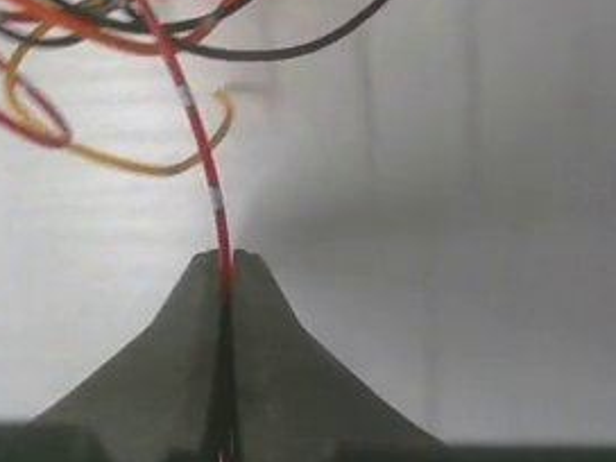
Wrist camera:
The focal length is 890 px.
Comparing the surface at column 478, row 220 and the surface at column 130, row 363, the more distant object is the surface at column 478, row 220.
The surface at column 431, row 66 sits 141 millimetres from the camera.
Depth-wise, of the surface at column 28, row 257 and the surface at column 555, row 89, the nearer is the surface at column 555, row 89.
